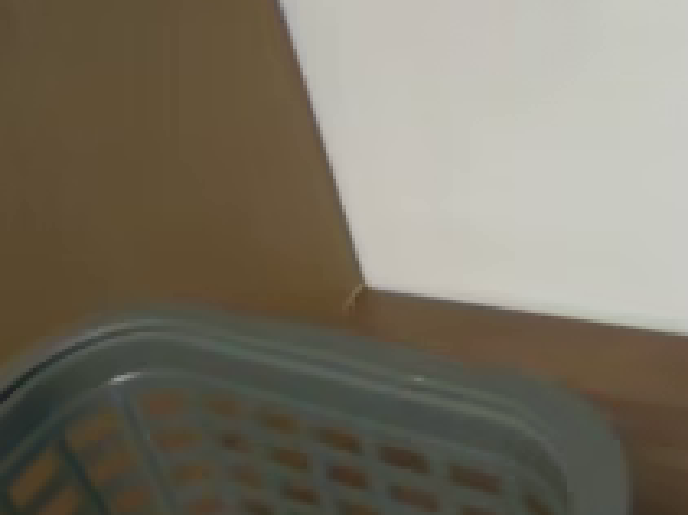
Let me know the depth of point [523, 337]. (in centimeters) Number only. Answer: 84.9
At what distance from the camera does point [357, 311] appear? (in centimeters) Number only. Answer: 93.7
What depth does the camera see point [650, 464] at? (in centimeters) Number only. Answer: 70.5
